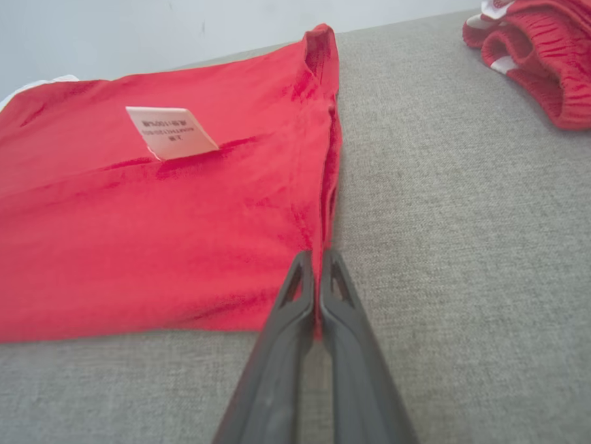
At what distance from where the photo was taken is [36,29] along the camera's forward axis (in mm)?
533

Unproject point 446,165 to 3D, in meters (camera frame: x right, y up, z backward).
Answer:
(0.072, 0.028, -0.150)

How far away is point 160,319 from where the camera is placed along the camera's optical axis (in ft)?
0.41

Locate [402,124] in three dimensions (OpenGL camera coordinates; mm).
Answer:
(61, 55, -181)

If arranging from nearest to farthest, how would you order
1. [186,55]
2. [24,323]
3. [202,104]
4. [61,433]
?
[61,433] → [24,323] → [202,104] → [186,55]

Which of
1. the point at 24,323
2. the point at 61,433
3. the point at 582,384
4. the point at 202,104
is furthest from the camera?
the point at 202,104

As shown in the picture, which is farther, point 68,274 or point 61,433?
point 68,274

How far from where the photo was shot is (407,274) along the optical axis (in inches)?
4.52

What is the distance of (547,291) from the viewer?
0.10 meters

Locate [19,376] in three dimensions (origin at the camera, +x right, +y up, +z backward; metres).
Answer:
(-0.107, -0.059, -0.124)

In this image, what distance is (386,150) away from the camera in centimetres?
16.7

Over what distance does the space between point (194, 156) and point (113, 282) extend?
7.9 centimetres

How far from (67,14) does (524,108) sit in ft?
2.08

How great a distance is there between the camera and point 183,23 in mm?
526

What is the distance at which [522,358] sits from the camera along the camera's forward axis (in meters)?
0.09

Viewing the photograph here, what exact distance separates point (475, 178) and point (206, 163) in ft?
0.44

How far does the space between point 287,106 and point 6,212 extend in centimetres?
16.9

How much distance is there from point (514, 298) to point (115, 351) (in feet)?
0.48

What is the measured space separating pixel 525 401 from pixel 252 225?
11.4 centimetres

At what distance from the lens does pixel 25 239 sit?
0.17m

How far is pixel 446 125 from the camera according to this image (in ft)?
0.56

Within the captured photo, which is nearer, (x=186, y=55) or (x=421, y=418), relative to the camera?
(x=421, y=418)

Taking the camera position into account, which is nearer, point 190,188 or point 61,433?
point 61,433
